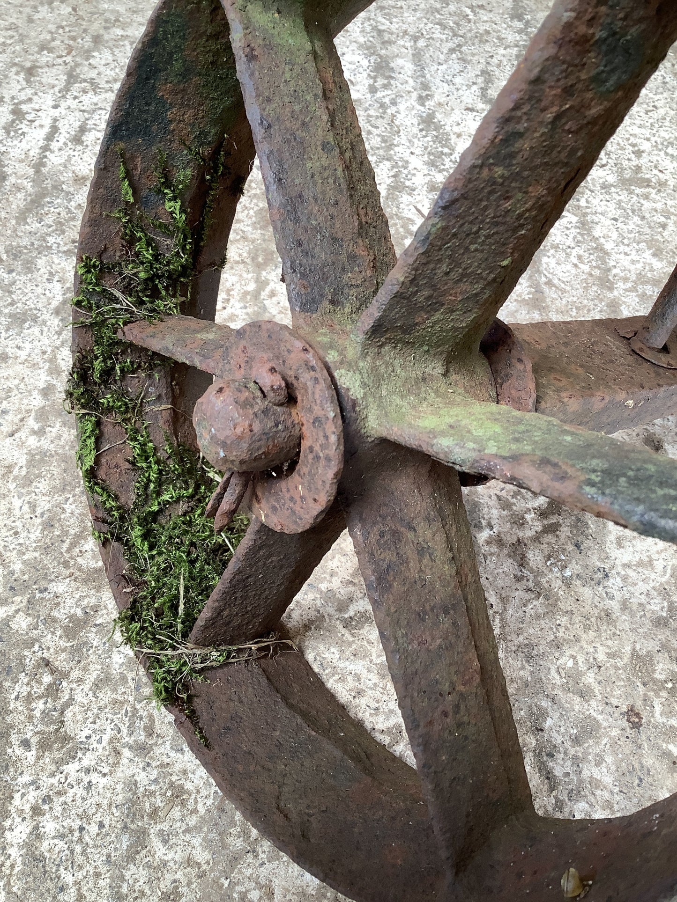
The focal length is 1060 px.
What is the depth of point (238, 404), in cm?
31.4
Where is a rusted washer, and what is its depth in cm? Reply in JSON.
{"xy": [315, 422], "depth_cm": 31.6}
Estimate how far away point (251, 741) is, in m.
0.407
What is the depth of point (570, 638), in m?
0.496
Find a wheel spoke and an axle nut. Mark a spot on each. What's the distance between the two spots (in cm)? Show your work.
Wheel spoke: pixel (440, 646), depth ~ 34.3 cm
Axle nut: pixel (245, 428), depth ~ 31.3 cm
Difference across the image ~ 9.3 cm
Depth difference = 34.3 - 31.3 = 3.0 cm
Straight-line distance = sqrt(difference across the image**2 + depth difference**2) = sqrt(9.3**2 + 3.0**2) = 9.8 cm
